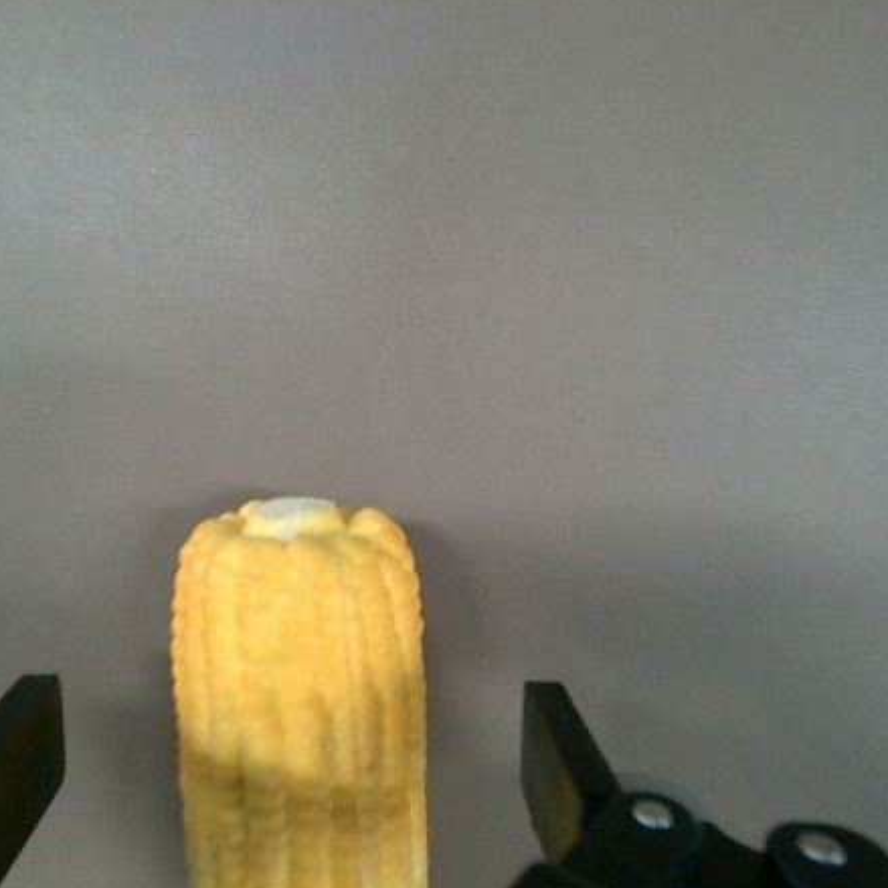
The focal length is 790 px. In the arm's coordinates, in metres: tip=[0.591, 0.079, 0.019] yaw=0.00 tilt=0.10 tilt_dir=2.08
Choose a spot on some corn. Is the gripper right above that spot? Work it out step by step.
Corn: at (298, 704)
Spot straight below the gripper: (299, 698)
Error right in the picture ≈ 0.002 m
Error up in the picture ≈ 0.006 m
Picture right, in the arm's axes = (cos(yaw), sin(yaw)) = (cos(0.00), sin(0.00)) = (1.000, 0.000)
Picture up, in the arm's axes = (-sin(yaw), cos(yaw)) = (0.000, 1.000)
Move = error right × picture right + error up × picture up = 0.002 × (1.000, 0.000) + 0.006 × (0.000, 1.000) = (0.002, 0.006) m
Target = tip + move = (0.591, 0.079) + (0.002, 0.006) = (0.593, 0.085) m
Length of the move = √(0.002² + 0.006²) = 0.006 m
Lined up (within 0.02 m)? 0.006 < 0.02, so yes
